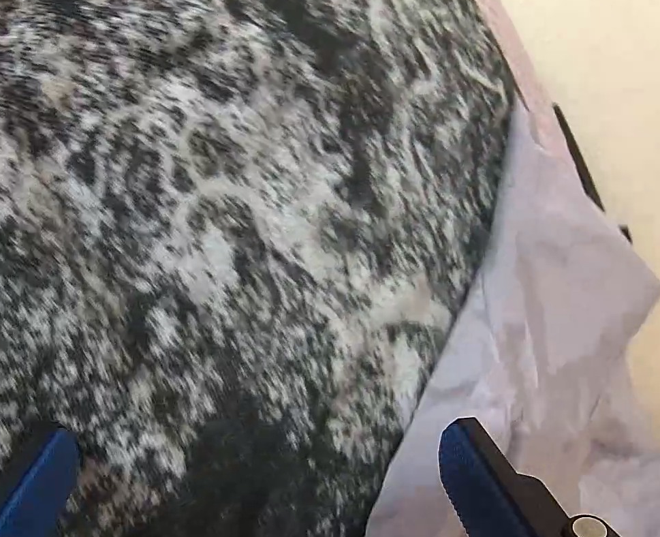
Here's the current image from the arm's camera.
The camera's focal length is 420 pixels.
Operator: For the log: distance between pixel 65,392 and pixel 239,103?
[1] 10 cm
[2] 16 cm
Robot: 1
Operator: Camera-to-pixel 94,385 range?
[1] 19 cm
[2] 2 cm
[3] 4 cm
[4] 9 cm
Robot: 4
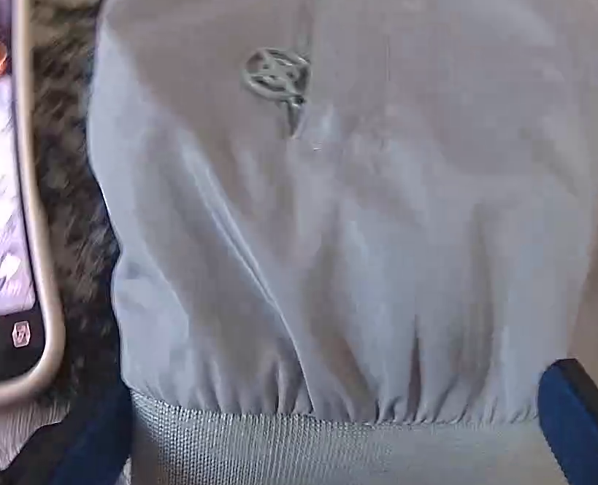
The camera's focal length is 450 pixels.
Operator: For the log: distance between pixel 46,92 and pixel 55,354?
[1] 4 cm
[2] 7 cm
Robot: 2
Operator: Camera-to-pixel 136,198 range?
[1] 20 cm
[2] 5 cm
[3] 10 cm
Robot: 3
